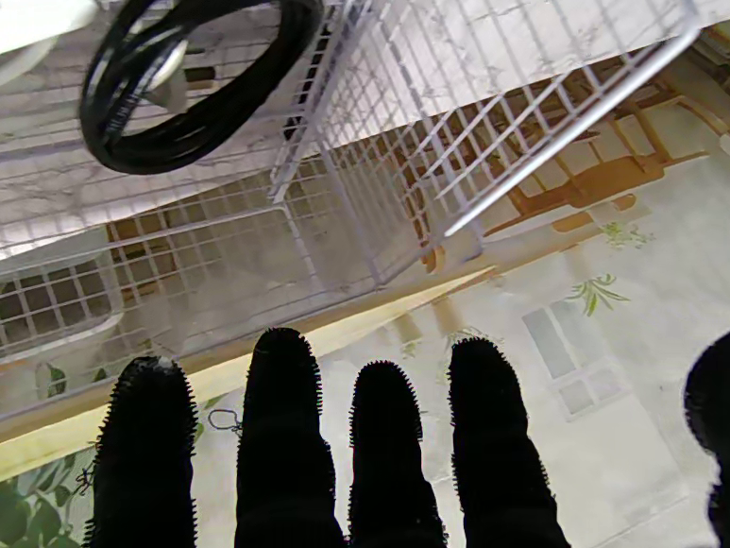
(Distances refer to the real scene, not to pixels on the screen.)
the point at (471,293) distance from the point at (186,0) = 22.8 inches
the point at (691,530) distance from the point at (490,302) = 14.9 inches
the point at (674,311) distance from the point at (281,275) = 21.9 inches
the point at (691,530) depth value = 23.6 inches
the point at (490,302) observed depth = 27.6 inches
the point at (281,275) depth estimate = 28.6 inches
